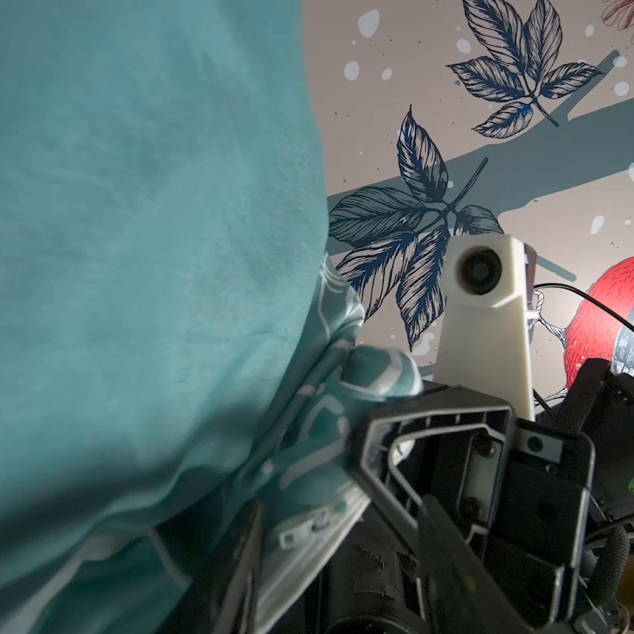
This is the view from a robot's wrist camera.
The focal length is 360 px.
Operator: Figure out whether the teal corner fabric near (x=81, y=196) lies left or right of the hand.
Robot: left
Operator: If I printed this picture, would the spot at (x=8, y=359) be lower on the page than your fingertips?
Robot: no
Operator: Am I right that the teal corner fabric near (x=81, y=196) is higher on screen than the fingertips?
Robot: yes
